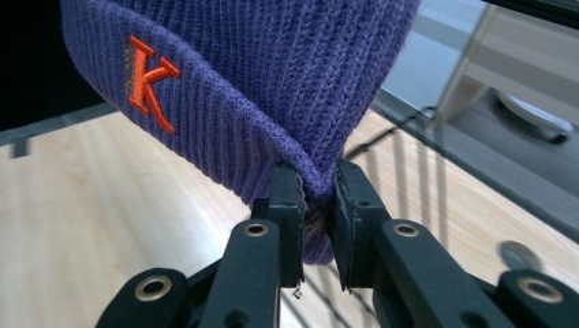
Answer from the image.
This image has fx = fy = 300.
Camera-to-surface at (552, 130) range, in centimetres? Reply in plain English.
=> Depth: 142.6 centimetres.
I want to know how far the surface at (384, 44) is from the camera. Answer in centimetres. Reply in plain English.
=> Roughly 7.8 centimetres.
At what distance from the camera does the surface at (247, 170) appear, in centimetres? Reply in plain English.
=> Depth: 12.4 centimetres.
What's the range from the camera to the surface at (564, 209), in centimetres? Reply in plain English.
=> It's about 116.0 centimetres away.
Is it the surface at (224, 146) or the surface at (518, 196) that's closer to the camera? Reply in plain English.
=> Should be the surface at (224, 146).
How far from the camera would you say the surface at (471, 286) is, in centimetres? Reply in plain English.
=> I'd estimate 5.0 centimetres.
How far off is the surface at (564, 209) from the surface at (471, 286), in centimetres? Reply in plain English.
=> That's roughly 153.8 centimetres.
